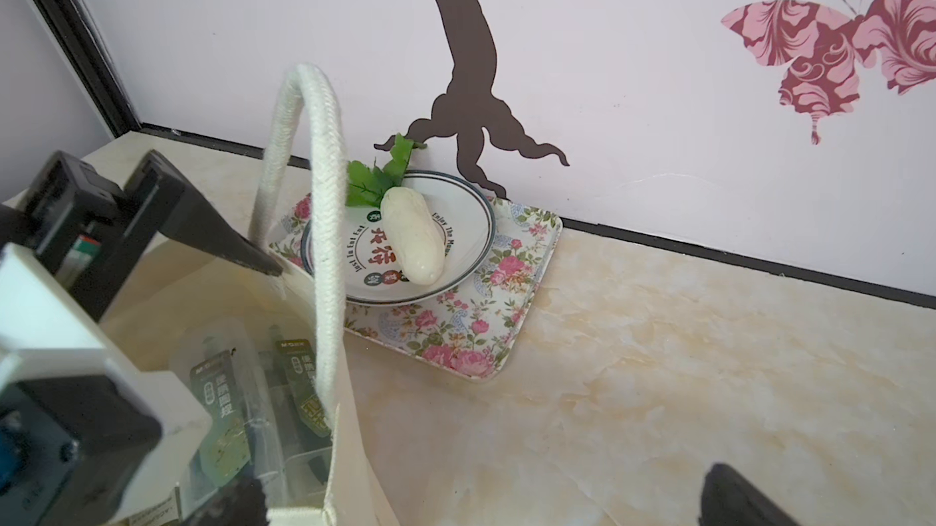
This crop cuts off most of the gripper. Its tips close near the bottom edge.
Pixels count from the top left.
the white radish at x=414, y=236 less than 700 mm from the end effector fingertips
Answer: yes
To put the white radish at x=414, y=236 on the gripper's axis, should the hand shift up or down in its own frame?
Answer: down
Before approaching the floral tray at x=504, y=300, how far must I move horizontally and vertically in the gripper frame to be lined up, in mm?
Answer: right by 17 mm, down by 148 mm
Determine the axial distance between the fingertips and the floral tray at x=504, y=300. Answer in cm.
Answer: around 29.7 cm
